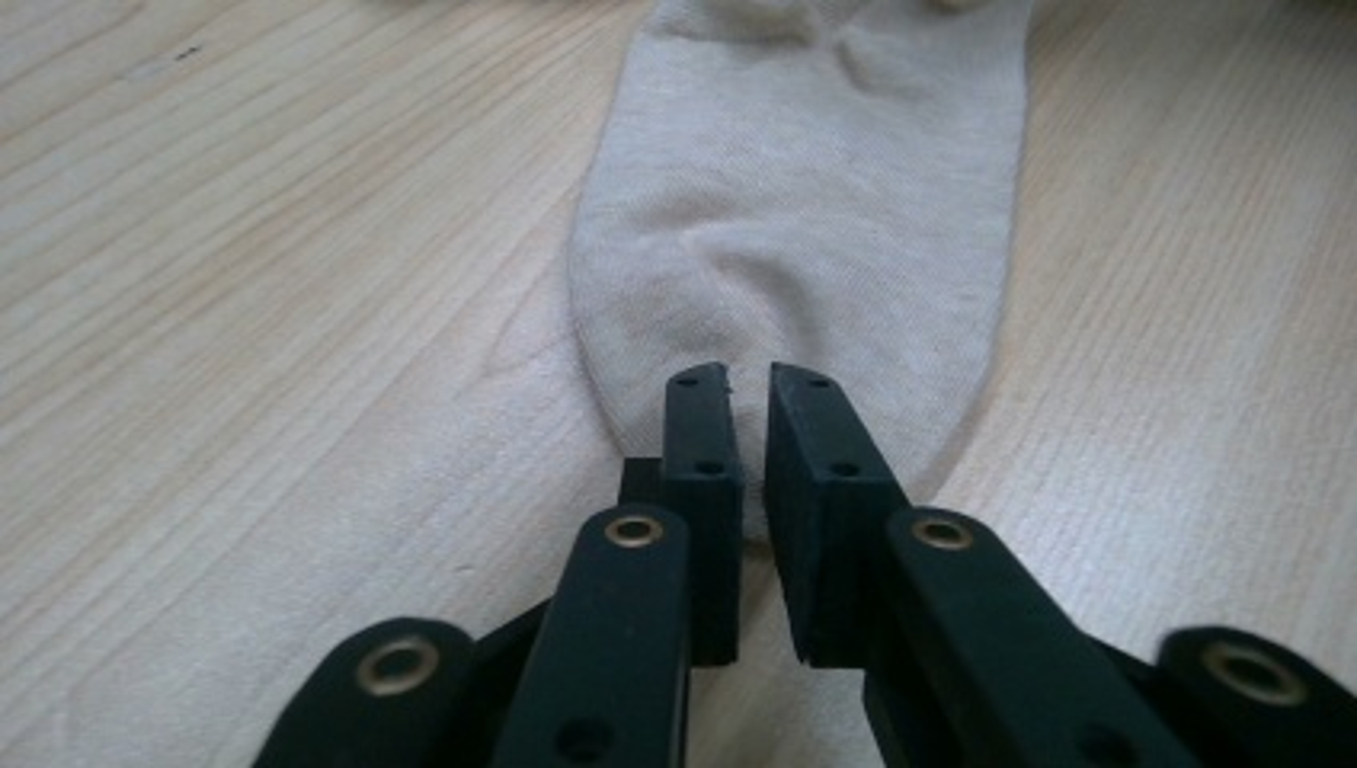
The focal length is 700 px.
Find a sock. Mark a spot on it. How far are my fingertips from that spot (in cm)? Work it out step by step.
Where the fingertips would meet: at (738, 430), depth ~ 11.4 cm
Sock: at (795, 219), depth ~ 11.8 cm
Forward = object depth - fingertip depth = 11.8 - 11.4 = 0.4 cm
Right of the fingertips ~ 1.0 cm
Down from the fingertips ~ -3.6 cm
Distance = sqrt(forward**2 + right**2 + down**2) = sqrt(0.4**2 + 1.0**2 + (-3.6)**2) = 3.8 cm
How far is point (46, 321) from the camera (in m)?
0.122
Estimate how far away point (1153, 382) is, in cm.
12.6
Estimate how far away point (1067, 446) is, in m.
0.120
